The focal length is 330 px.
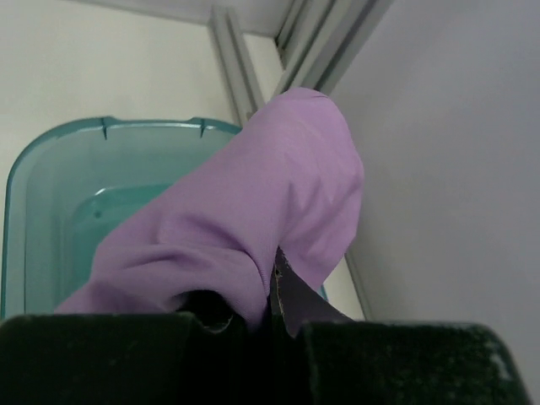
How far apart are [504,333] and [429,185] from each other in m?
0.166

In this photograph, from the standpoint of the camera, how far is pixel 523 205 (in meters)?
0.292

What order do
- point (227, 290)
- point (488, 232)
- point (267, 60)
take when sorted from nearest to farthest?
point (227, 290), point (488, 232), point (267, 60)

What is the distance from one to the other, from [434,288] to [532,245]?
11.8 centimetres

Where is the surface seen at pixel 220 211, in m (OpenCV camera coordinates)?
(-0.016, 0.002, 0.109)

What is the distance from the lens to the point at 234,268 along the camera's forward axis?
0.315ft

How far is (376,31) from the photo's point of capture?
43.9 cm

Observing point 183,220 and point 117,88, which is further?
point 117,88

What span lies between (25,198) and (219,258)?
9.93 inches

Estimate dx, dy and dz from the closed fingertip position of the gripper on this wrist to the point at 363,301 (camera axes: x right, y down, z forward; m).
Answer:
(0.129, 0.109, 0.293)

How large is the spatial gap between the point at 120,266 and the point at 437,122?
0.368m

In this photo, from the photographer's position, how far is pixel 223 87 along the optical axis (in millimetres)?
519

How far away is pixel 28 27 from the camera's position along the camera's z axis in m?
0.438

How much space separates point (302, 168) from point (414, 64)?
12.76 inches

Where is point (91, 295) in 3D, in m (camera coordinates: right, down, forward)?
(-0.051, 0.026, 0.093)

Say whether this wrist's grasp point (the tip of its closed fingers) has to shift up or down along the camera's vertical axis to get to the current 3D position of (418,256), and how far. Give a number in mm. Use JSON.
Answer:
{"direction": "down", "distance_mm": 41}

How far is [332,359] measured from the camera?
0.031 metres

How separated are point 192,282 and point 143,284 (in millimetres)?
14

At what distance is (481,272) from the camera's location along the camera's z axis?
1.080 feet

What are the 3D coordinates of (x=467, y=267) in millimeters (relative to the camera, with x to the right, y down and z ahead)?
(206, 65, 343)

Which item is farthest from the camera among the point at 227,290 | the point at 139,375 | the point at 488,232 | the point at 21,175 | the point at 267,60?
the point at 267,60

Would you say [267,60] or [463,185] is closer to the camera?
[463,185]

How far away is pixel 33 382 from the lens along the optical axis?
30 mm

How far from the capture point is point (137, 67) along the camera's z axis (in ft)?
1.556

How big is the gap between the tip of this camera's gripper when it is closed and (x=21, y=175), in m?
0.240

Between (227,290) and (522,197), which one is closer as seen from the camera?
(227,290)

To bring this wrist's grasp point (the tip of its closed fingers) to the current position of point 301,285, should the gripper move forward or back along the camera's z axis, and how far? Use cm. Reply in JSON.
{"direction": "back", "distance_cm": 5.4}
